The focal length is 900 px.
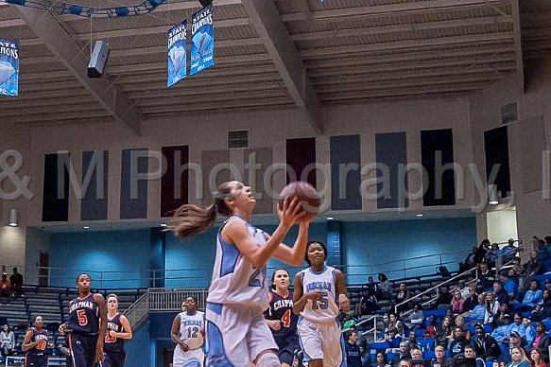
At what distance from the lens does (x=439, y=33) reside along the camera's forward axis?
24.7 meters

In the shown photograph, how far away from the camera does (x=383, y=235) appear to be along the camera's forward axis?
107 ft

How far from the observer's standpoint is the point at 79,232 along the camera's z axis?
34514mm

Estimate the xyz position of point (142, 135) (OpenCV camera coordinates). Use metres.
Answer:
(-4.74, -1.70, 31.96)

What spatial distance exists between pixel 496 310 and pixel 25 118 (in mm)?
19491

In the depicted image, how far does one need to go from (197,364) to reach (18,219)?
27.6 meters

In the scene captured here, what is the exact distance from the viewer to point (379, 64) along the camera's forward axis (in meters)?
26.8

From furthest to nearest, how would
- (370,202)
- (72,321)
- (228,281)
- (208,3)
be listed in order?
(370,202) → (208,3) → (72,321) → (228,281)

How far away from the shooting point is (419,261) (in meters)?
32.2

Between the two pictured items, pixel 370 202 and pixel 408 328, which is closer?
pixel 408 328

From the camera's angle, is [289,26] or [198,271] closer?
[289,26]

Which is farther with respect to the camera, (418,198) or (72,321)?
(418,198)

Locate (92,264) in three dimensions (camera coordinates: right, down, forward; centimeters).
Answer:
(-703, 310, 3449)

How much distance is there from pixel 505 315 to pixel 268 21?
9547 millimetres

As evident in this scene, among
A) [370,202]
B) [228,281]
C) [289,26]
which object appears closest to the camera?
[228,281]

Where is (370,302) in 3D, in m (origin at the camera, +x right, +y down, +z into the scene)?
(2.70, 3.35, 25.34)

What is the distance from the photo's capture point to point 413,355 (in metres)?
16.9

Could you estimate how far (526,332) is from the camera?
1687 centimetres

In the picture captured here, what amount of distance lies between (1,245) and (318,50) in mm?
13872

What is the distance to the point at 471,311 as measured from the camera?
67.3 ft

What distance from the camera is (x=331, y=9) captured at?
2345cm

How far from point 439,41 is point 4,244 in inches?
673

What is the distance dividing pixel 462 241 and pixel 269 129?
793 cm
